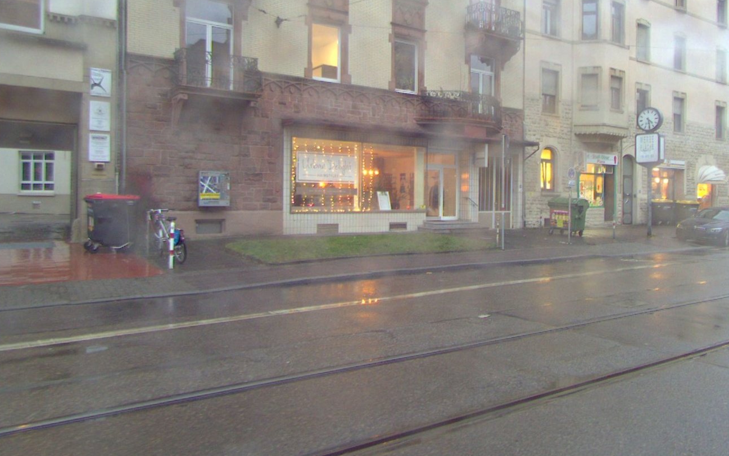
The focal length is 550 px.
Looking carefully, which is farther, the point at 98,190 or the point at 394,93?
the point at 394,93

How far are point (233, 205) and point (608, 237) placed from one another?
12947mm

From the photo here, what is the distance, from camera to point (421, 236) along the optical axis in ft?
51.5

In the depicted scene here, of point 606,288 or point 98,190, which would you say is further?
point 98,190

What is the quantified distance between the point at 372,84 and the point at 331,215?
4.83 metres

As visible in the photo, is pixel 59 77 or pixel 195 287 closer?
pixel 195 287

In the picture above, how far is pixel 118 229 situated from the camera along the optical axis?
1290 centimetres

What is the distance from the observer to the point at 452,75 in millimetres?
21862

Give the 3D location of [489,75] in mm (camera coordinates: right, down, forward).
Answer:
(5441, -6328, 23445)

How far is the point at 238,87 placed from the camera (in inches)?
641

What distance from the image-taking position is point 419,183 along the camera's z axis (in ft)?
69.9

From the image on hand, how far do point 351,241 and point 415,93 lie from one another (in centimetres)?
898

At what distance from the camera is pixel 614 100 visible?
2648 cm

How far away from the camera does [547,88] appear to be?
2534 cm

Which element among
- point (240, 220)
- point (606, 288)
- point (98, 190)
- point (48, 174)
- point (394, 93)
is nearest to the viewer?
point (606, 288)

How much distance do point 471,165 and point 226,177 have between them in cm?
1041

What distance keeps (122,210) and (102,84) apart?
13.5ft

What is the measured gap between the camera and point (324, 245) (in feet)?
43.4

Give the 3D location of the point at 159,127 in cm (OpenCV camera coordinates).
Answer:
(-588, -280, 1601)

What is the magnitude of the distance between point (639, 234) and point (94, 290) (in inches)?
769

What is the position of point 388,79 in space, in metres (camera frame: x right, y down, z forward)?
(0.90, -5.28, 20.18)

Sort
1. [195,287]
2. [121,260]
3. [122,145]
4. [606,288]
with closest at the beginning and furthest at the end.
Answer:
[606,288] → [121,260] → [195,287] → [122,145]

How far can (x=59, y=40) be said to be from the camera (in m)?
14.2
